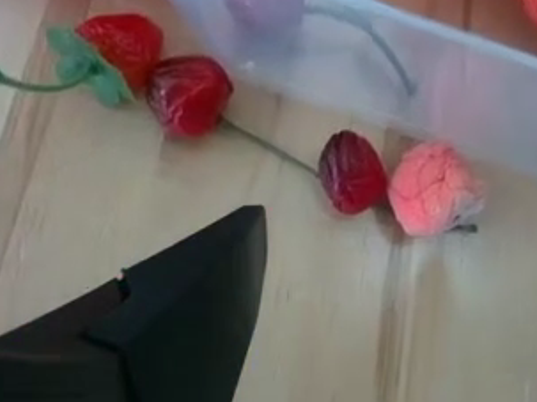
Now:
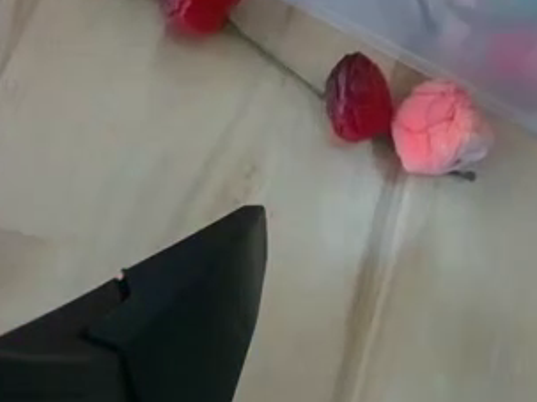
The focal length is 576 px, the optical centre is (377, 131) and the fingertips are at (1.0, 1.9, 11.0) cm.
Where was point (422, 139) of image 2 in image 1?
[417, 204]
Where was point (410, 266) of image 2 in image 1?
[429, 320]
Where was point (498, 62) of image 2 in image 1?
[481, 116]
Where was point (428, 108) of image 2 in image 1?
[418, 173]
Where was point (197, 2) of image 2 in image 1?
[188, 108]
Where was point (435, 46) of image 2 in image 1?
[420, 109]
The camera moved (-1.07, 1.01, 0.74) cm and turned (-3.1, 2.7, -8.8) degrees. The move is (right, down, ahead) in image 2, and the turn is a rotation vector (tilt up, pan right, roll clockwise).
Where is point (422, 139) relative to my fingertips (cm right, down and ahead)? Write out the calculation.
In image 1: (417, 204)
Lens distortion: small
With the camera's turn undone = (417, 204) rotated by (3.1, -2.7, 8.8) degrees = (381, 176)
Shift in x = 381 − 422 = -41 px
Pixels from centre = 381 − 377 = 4 px
Depth = (focal length × move right − pixels from centre × move ahead) ÷ shift = (576 × (-1.07) − 4 × 0.74) ÷ (-41) = (-616.32 − 2.96) ÷ (-41) = -619.28 ÷ (-41) = 15.1 cm
Right of the camera = (x − centre x) × depth ÷ focal length = (422 − 377) × 15.1 ÷ 576 = 1.2 cm
Down from the camera = (y − centre y) × depth ÷ focal length = (139 − 131) × 15.1 ÷ 576 = 0.2 cm
Offset = (right, down, depth) − fingertips = (1.2, 0.2, 15.1) − (1.0, 1.9, 11.0) = (0.2, -1.7, 4.1) cm
If I closed now, would that point be between the fingertips? no
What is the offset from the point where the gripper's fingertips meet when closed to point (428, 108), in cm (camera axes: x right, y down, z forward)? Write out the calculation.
In image 1: (418, 173)
Lens distortion: small
With the camera's turn undone = (418, 173) rotated by (3.1, -2.7, 8.8) degrees = (386, 145)
Shift in x = 386 − 428 = -42 px
Pixels from centre = 386 − 377 = 9 px
Depth = (focal length × move right − pixels from centre × move ahead) ÷ shift = (576 × (-1.07) − 9 × 0.74) ÷ (-42) = (-616.32 − 6.66) ÷ (-42) = -622.98 ÷ (-42) = 14.8 cm
Right of the camera = (x − centre x) × depth ÷ focal length = (428 − 377) × 14.8 ÷ 576 = 1.3 cm
Down from the camera = (y − centre y) × depth ÷ focal length = (108 − 131) × 14.8 ÷ 576 = -0.6 cm
Offset = (right, down, depth) − fingertips = (1.3, -0.6, 14.8) − (1.0, 1.9, 11.0) = (0.3, -2.5, 3.8) cm
If I closed now, would that point be between the fingertips? no
